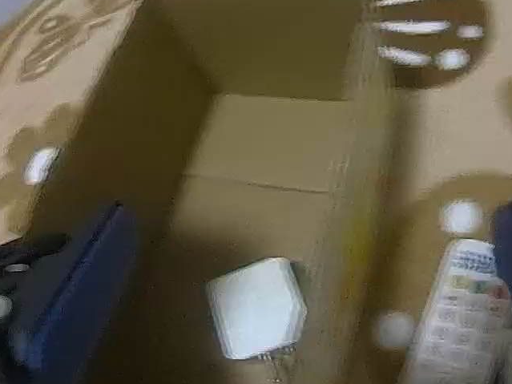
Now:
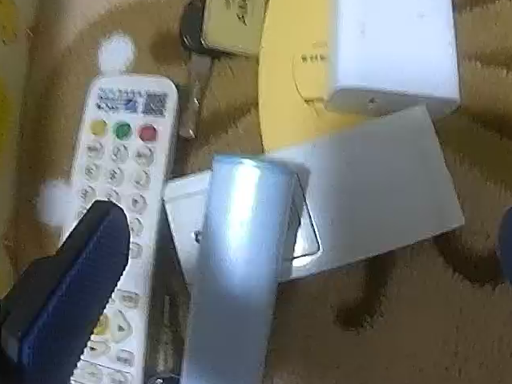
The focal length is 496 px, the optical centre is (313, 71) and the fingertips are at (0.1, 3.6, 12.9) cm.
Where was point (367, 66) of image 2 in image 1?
out of view
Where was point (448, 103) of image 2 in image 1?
out of view
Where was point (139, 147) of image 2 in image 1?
[491, 302]
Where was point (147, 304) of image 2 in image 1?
out of view
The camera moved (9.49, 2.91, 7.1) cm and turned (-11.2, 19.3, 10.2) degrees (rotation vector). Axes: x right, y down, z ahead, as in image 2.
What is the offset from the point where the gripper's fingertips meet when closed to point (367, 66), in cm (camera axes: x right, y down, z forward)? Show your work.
Same point in image 1: out of view, so can't triangulate
Estimated depth ≈ 18.2 cm
Right of the camera = (x − centre x) × depth ÷ focal length = (367 − 313) × 18.2 ÷ 496 = 2.0 cm
Down from the camera = (y − centre y) × depth ÷ focal length = (66 − 71) × 18.2 ÷ 496 = -0.2 cm
From the fingertips = (right, down, depth) − fingertips = (2.0, -0.2, 18.2) − (0.1, 3.6, 12.9) = (1.9, -3.8, 5.3) cm
Between the fingers? no
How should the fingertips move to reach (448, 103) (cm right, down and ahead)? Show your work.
Same point in image 1: out of view, so can't triangulate
Estimated depth ≈ 18.8 cm
Right of the camera ≈ 5.3 cm
Down from the camera ≈ 1.2 cm
From the fingertips = (right, down, depth) − fingertips = (5.3, 1.2, 18.8) − (0.1, 3.6, 12.9) = (5.2, -2.4, 5.9) cm
Between the fingers? no
